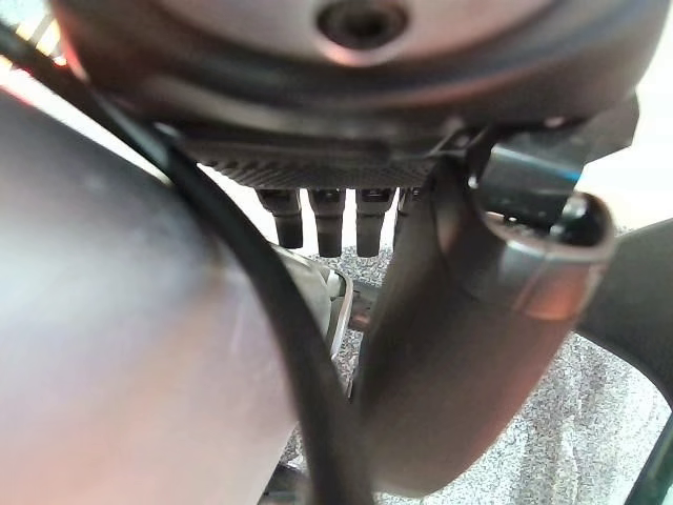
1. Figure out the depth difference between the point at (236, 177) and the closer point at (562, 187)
3.1 centimeters.
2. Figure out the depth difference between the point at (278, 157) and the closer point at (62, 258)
2.2 centimeters.
